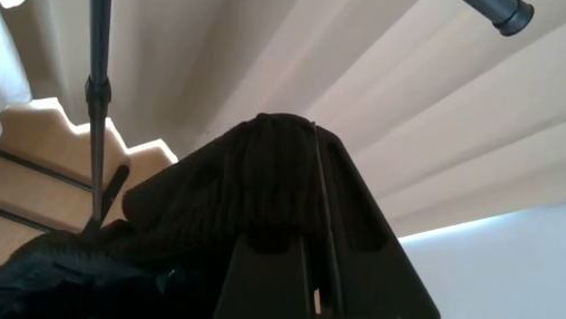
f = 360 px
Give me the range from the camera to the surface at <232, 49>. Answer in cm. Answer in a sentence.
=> The camera is separated from the surface at <232, 49> by 77.3 centimeters.
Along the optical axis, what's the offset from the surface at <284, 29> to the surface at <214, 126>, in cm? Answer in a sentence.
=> The surface at <214, 126> sits deeper in the scene than the surface at <284, 29>, by 36.7 centimeters.
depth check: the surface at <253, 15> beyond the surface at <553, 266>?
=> no
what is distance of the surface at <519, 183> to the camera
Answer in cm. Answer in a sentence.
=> The surface at <519, 183> lies at roughly 90.3 centimeters from the camera.
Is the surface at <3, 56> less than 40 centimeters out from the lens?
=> no
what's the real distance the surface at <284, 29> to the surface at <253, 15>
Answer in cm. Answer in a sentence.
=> The Euclidean distance from the surface at <284, 29> to the surface at <253, 15> measures 6.6 centimeters.
